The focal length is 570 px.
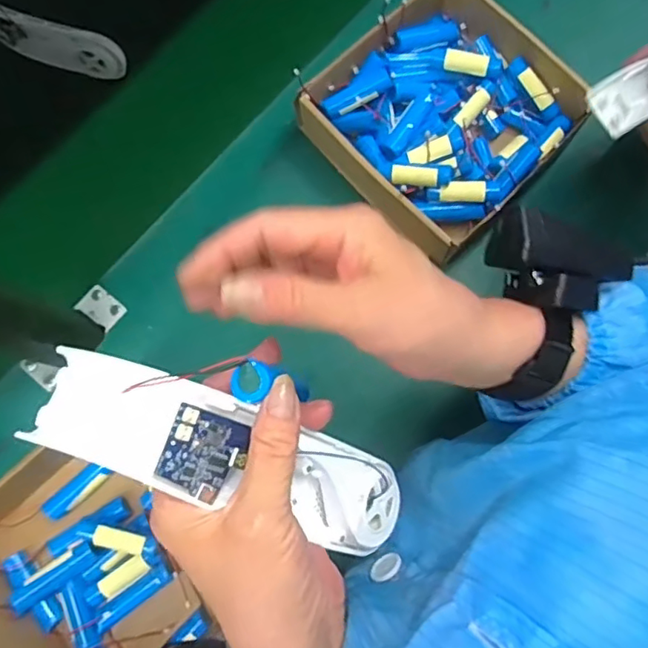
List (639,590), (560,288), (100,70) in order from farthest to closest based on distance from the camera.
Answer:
(100,70) → (560,288) → (639,590)

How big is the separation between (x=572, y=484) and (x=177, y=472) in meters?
0.16

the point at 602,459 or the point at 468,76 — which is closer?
the point at 602,459

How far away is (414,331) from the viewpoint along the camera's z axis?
234 mm

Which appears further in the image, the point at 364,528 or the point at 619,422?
the point at 364,528

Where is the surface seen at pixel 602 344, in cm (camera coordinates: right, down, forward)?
(14.0, 1.0, 27.8)

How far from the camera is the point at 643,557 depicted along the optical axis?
191mm

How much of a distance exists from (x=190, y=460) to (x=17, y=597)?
0.31 metres

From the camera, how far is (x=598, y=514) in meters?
0.20

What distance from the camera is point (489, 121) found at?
0.52m

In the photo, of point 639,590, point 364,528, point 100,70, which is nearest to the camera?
point 639,590

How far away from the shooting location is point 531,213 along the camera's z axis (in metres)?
0.52

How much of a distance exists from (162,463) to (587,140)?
453 millimetres

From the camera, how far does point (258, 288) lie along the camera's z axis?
0.23 metres

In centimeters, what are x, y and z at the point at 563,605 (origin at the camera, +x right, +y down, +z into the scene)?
(8.4, 9.9, 19.8)

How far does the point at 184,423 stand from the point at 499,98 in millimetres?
423

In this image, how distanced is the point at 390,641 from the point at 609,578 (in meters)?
0.10

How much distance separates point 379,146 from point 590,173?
0.635 feet

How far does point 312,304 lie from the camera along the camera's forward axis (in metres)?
0.23

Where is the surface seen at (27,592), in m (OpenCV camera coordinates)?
(-0.223, 0.202, 0.456)

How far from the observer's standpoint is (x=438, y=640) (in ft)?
0.72

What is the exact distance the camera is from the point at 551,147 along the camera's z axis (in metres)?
0.46

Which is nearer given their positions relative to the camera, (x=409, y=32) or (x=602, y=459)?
(x=602, y=459)
